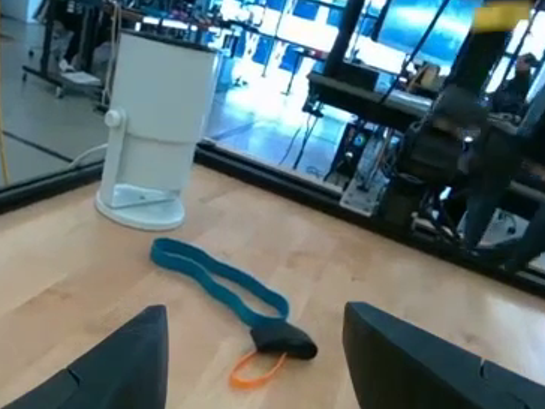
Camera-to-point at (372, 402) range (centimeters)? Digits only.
9.2
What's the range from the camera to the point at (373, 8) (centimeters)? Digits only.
135.0
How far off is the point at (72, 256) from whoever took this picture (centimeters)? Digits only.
42.2
